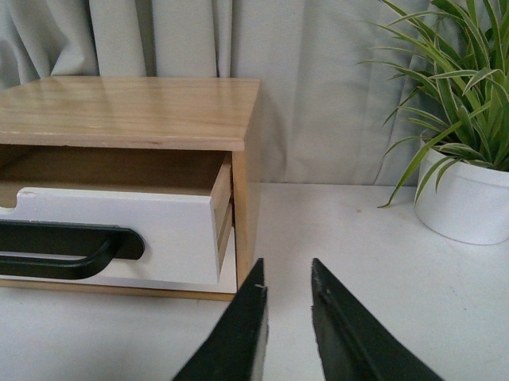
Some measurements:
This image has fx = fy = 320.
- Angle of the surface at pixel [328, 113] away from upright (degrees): 0
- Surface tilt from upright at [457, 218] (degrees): 6
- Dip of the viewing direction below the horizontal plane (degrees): 31
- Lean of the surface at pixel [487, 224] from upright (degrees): 5
